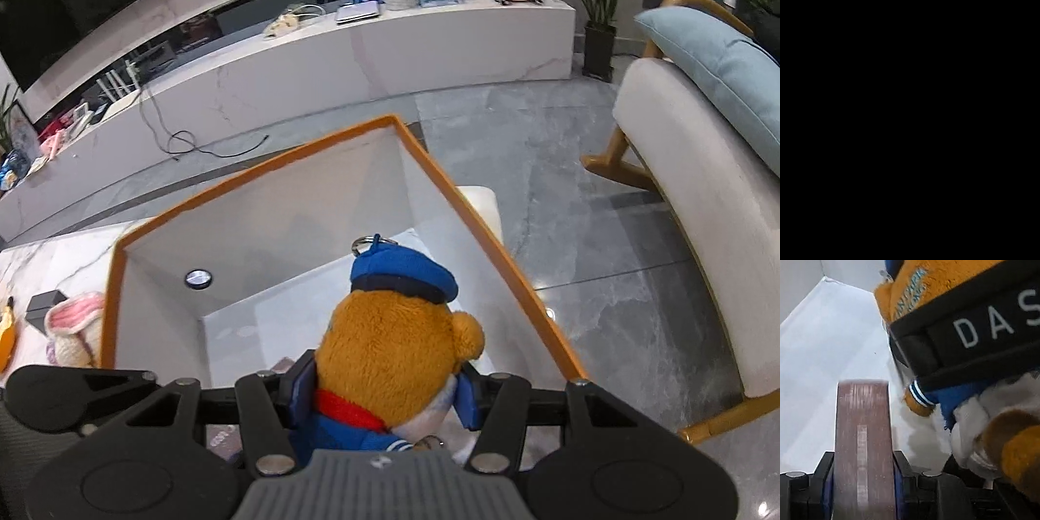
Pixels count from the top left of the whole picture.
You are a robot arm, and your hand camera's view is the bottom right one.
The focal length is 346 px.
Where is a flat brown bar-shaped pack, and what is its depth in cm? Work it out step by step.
Pixel: (862, 429)
Edge pixels: (834, 468), (893, 468)
Size in pixels = 893 - 834 = 59 px
True size ≈ 2.0 cm
Distance = focal length × true size / size in pixels = 346 × 2.0 / 59 = 11.7 cm
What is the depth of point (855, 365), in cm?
24.8
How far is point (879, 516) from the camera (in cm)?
10.4
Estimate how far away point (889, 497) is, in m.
0.108
